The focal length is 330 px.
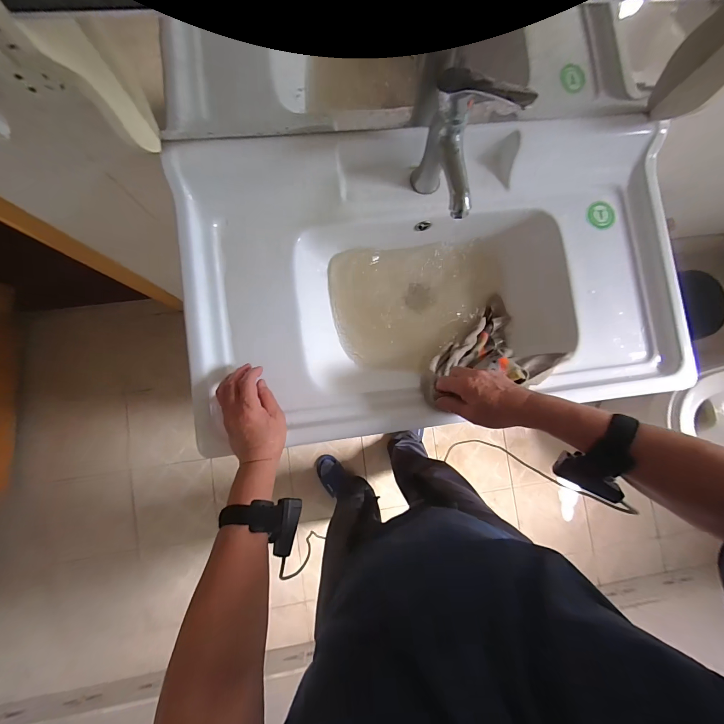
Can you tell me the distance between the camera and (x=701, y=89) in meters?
0.461

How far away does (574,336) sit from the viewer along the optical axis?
566 millimetres

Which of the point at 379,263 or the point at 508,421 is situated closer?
the point at 508,421

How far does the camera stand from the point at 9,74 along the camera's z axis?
353mm

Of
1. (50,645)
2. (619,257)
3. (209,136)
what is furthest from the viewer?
(50,645)

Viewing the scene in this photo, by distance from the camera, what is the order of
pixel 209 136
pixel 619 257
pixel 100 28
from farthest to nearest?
pixel 619 257 > pixel 209 136 > pixel 100 28

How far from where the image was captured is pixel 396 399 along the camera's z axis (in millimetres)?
529

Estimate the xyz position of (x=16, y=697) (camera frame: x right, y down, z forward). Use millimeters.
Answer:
(-1156, 1121, 1091)

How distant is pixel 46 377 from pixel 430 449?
149.9 centimetres

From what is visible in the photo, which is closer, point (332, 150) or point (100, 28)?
point (100, 28)

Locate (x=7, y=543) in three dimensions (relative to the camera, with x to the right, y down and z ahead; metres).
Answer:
(-1.256, 0.645, 1.156)

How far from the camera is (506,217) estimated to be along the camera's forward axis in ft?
1.997

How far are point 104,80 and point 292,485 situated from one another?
1.184 meters

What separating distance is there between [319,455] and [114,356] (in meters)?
0.903

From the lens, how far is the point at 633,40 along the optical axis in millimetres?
1043

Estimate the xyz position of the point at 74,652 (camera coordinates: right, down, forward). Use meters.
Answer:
(-1.007, 1.019, 1.143)

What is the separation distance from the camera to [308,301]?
1.873 feet

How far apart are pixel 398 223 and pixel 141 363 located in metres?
1.207

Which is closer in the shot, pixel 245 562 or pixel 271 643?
pixel 245 562

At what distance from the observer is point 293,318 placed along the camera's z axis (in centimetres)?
54.1

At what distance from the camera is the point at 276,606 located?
1234 millimetres

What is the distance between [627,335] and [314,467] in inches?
41.85

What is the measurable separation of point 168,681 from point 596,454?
1.557ft
